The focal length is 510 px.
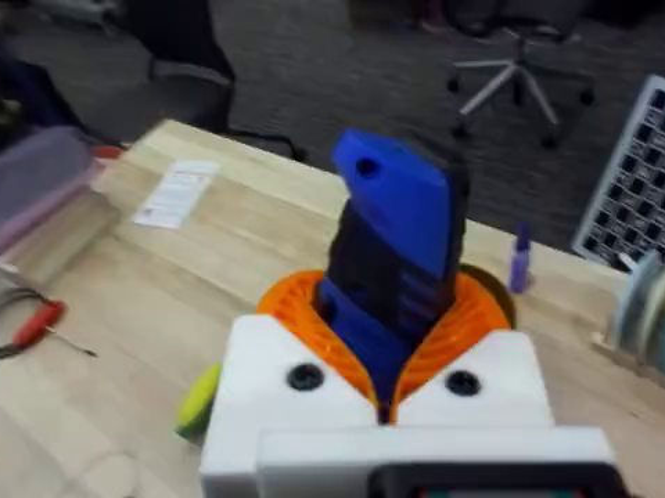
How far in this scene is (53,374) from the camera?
694 millimetres

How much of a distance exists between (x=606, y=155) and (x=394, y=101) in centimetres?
108.1

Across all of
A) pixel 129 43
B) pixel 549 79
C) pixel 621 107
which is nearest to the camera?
pixel 621 107

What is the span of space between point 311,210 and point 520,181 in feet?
5.050

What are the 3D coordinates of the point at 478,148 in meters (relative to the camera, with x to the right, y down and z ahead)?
(0.669, -0.460, 2.263)

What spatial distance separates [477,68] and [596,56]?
2.310ft

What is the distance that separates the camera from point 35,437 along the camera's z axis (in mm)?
637

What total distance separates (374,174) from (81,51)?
352.8 centimetres

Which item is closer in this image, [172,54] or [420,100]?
[172,54]

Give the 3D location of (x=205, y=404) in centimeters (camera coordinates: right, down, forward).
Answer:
(-14.6, 18.1, 60.4)

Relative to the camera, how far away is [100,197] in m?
0.875

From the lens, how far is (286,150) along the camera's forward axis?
2.497 metres

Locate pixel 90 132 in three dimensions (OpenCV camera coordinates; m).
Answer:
(-0.806, -0.394, 1.762)

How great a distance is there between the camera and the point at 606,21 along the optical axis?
9.137ft

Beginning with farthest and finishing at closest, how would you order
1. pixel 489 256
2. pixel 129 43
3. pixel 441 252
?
1. pixel 129 43
2. pixel 489 256
3. pixel 441 252

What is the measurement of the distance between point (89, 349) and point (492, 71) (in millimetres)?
2429

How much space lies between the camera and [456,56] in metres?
2.819

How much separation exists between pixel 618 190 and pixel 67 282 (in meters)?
1.574

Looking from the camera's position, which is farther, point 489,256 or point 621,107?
point 621,107

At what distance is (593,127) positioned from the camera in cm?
222.2

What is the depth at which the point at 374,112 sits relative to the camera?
2605mm

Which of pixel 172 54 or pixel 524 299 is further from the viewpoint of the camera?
pixel 172 54

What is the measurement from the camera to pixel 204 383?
24.04 inches
